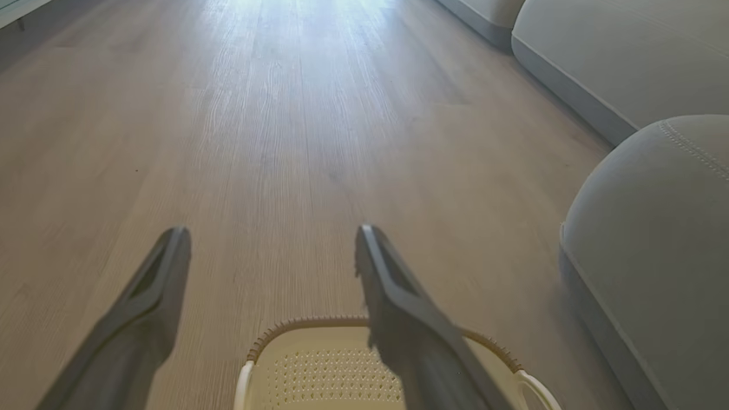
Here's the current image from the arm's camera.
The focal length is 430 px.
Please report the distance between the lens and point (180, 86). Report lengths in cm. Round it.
Approx. 124 cm.
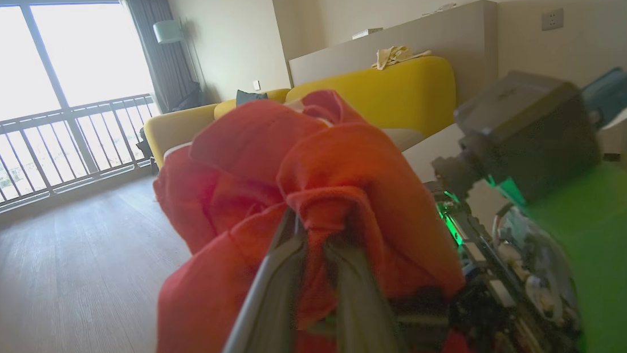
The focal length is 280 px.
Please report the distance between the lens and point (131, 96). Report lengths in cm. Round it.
Approx. 322 cm.
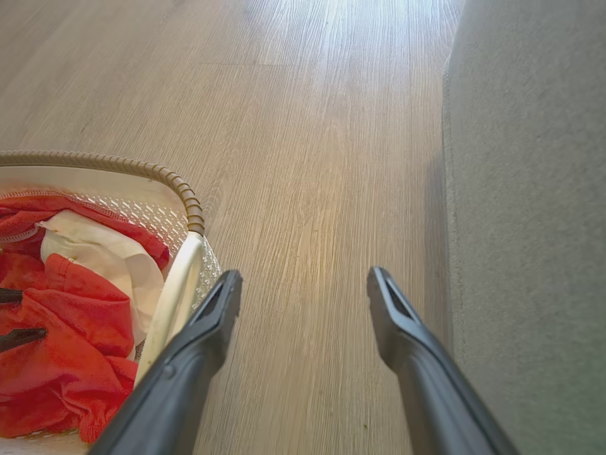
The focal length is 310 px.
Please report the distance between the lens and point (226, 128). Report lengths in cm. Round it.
Approx. 48 cm.
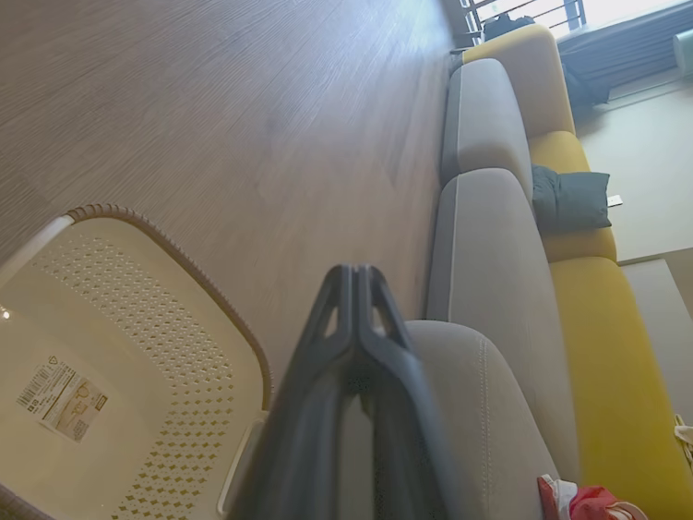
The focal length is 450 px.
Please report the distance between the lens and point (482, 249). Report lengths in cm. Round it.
Approx. 147 cm.
